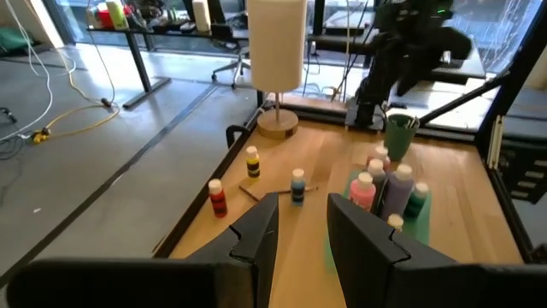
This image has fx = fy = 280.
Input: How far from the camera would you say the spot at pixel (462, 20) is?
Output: It's roughly 301cm from the lens.
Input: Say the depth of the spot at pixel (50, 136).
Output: It's roughly 245cm from the lens.
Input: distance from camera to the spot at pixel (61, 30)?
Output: Depth: 419cm.
